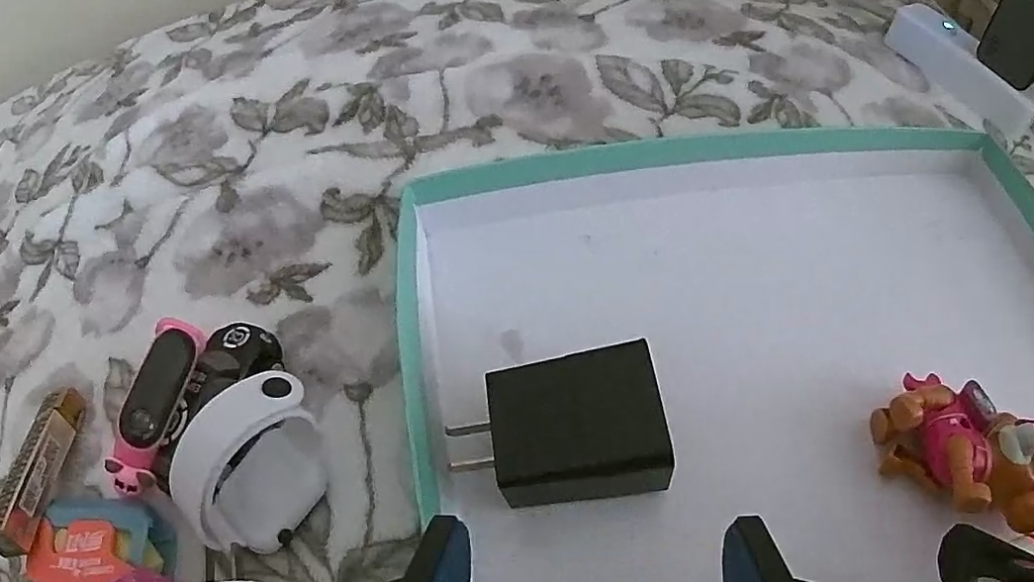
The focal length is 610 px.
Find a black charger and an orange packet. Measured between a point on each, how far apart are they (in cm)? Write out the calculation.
Black charger: pixel (570, 423), depth ≈ 17.4 cm
Orange packet: pixel (85, 545), depth ≈ 15.6 cm
Gap across the image ≈ 18.3 cm
Depth gap = 17.4 − 15.6 = 1.8 cm
Straight-line distance = √(gap across the image² + depth gap²) = √(18.3² + 1.8²) = 18.4 cm
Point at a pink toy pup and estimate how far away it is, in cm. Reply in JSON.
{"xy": [980, 452], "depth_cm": 17.1}
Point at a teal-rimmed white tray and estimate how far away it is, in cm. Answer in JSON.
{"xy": [410, 329], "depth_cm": 19.2}
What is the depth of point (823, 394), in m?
0.211
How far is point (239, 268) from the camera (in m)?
0.237
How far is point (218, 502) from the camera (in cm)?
17.6
